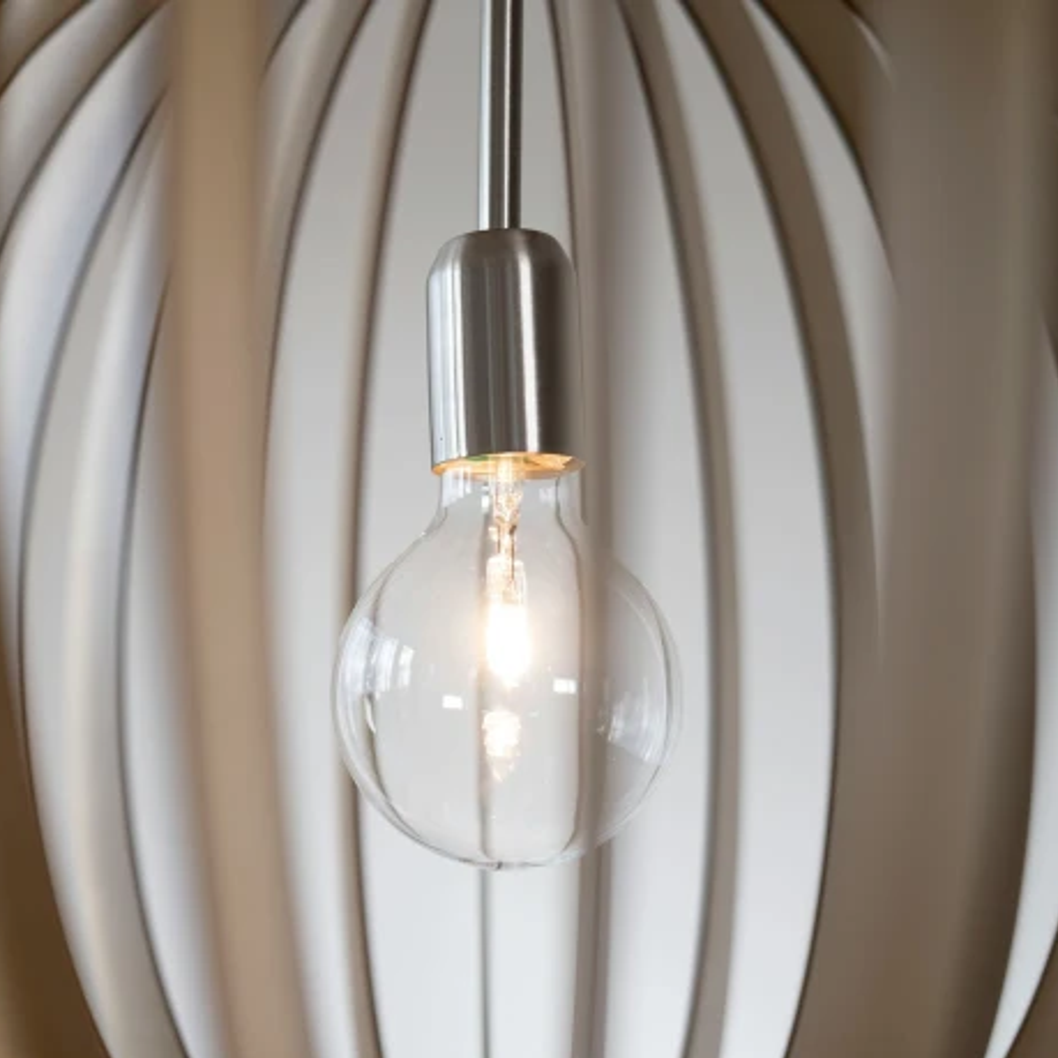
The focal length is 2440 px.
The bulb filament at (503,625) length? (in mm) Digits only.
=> 81
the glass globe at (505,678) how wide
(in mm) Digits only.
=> 95
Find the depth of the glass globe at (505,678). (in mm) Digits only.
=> 674
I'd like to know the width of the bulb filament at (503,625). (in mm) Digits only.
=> 13
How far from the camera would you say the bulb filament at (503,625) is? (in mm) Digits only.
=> 678
